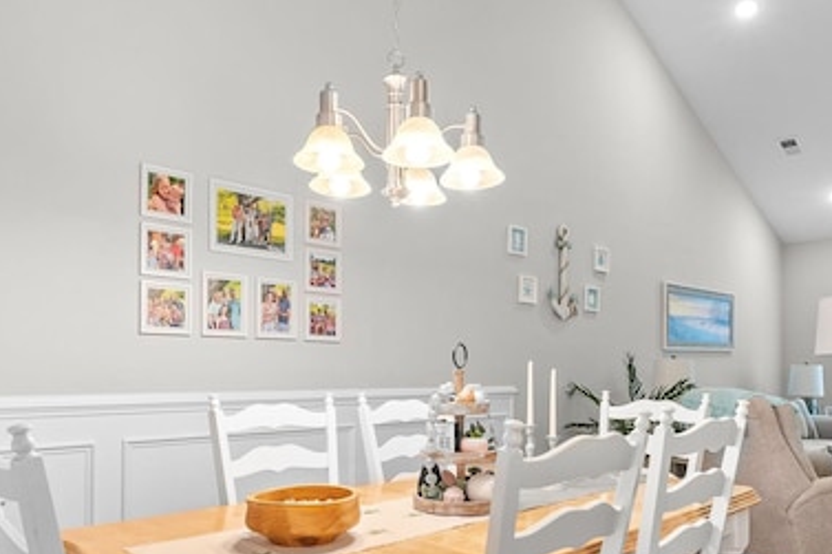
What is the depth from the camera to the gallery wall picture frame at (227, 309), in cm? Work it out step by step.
Opposite edges: (224, 274), (224, 337)
Physical size across the line of sight ≈ 27.7 cm
Apparent size = 337 - 274 = 63 px
Focal length ≈ 680 px
Distance = focal length * physical size / apparent size = 680 * 27.7 / 63 = 299.0 cm
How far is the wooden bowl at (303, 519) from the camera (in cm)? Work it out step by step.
Opposite edges: (244, 515), (361, 515)
Physical size across the line of sight ≈ 23.9 cm
Apparent size = 361 - 244 = 117 px
Distance = focal length * physical size / apparent size = 680 * 23.9 / 117 = 138.9 cm
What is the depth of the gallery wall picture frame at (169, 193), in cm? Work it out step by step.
Opposite edges: (165, 168), (165, 220)
Physical size across the line of sight ≈ 21.4 cm
Apparent size = 220 - 168 = 52 px
Distance = focal length * physical size / apparent size = 680 * 21.4 / 52 = 279.8 cm
